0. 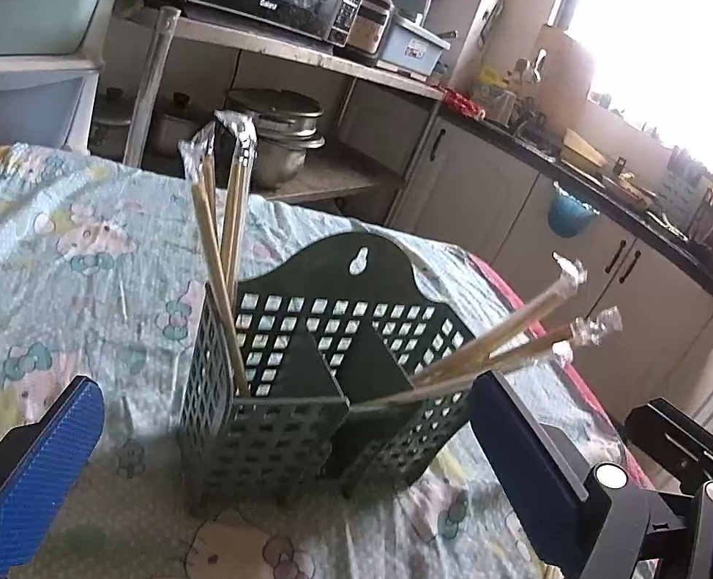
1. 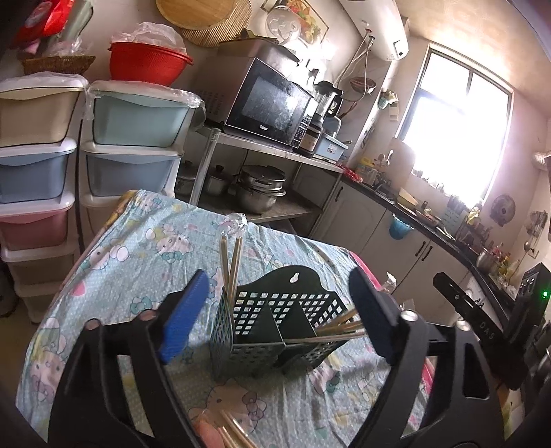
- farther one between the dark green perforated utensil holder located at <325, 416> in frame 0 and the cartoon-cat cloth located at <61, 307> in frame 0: The cartoon-cat cloth.
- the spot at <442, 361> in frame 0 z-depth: 28 cm.
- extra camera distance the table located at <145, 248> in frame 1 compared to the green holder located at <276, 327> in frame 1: 14 cm.
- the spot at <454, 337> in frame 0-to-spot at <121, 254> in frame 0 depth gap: 8 cm.
